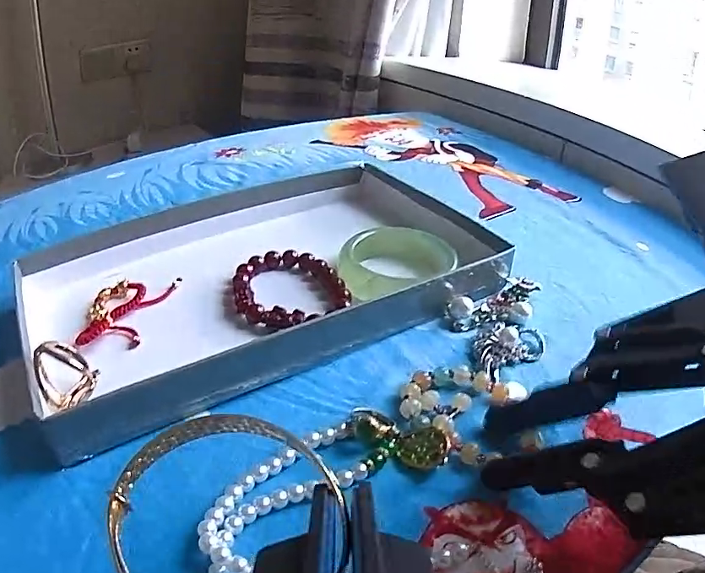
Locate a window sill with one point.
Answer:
(599, 105)

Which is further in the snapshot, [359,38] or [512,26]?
[512,26]

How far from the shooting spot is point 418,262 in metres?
0.355

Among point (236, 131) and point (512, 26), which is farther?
point (236, 131)

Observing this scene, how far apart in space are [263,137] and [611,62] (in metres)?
0.826

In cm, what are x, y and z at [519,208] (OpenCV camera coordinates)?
(15.5, -7.7, 46.7)

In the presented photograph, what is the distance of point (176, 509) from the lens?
19.2 cm

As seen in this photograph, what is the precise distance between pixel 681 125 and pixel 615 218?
1.299ft

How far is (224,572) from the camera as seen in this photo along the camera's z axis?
163 millimetres

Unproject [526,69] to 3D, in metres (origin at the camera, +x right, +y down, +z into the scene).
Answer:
(0.342, -0.444, 0.941)

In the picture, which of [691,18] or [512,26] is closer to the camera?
[691,18]

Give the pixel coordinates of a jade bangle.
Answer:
[398,253]

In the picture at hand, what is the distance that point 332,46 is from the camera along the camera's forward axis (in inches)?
37.98

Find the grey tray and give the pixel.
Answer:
[262, 375]

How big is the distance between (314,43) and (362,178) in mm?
681

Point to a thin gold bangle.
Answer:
(211, 419)

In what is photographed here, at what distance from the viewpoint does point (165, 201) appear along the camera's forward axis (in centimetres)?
45.1

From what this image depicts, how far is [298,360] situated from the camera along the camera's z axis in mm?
260

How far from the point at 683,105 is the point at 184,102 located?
3.742 feet

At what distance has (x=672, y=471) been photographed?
14.8 cm

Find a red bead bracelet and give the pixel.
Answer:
[291, 291]

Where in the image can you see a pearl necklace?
(262,502)

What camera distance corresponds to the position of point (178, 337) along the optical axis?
0.923 ft
